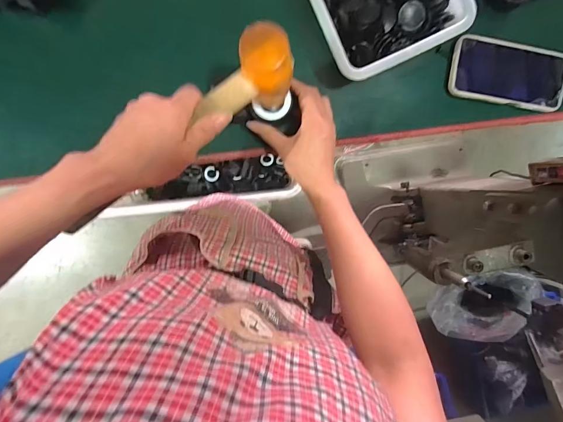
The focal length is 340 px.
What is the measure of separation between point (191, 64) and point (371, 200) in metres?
0.87

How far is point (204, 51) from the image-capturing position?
497 millimetres

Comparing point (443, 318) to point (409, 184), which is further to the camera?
point (409, 184)

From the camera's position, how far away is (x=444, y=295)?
1.840ft

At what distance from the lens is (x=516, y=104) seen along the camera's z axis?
1.492 ft

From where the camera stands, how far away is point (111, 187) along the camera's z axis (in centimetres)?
29.9

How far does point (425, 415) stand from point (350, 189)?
1.00 m

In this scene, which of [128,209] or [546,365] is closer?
[546,365]

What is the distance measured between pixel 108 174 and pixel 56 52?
0.934 feet

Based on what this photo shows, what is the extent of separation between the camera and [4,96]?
0.46m

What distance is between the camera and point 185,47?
49.5 cm

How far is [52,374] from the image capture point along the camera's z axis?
18.0 cm

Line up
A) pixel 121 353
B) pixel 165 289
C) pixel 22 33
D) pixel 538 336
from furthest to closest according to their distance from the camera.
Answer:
pixel 22 33 → pixel 538 336 → pixel 165 289 → pixel 121 353

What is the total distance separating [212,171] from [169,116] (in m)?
0.86

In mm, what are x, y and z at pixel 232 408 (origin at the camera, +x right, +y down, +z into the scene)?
(-26, 108, 188)

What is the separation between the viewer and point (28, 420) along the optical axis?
0.16 meters

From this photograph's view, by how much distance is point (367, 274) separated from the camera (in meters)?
0.36

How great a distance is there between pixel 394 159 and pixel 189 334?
1.13 metres

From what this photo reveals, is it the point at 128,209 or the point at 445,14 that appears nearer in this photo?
the point at 445,14

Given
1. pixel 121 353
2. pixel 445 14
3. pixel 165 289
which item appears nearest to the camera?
pixel 121 353

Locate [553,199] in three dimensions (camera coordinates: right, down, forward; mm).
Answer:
(446, -19, 529)

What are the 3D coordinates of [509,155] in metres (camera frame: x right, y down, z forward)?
(0.855, -0.205, 1.225)

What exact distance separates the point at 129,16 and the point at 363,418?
0.54 m
